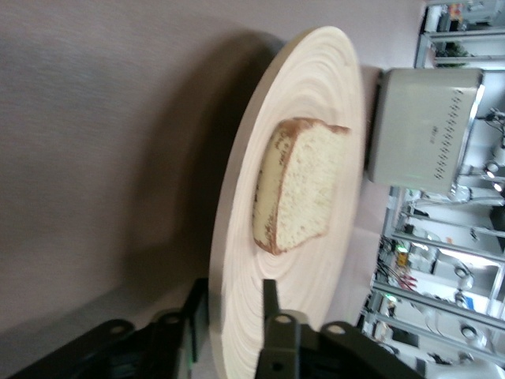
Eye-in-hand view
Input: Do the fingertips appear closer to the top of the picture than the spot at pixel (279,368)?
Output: Yes.
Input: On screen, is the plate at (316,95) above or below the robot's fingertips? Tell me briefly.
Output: In the frame, the plate at (316,95) is above the robot's fingertips.
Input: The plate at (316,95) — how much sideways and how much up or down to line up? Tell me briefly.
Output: Slide 0.061 meters to the right and 0.136 meters up.
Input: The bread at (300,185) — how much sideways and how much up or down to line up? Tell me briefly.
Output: Slide 0.046 meters to the right and 0.060 meters up.
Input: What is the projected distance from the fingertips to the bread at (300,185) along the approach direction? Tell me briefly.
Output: About 0.086 meters, forward only.
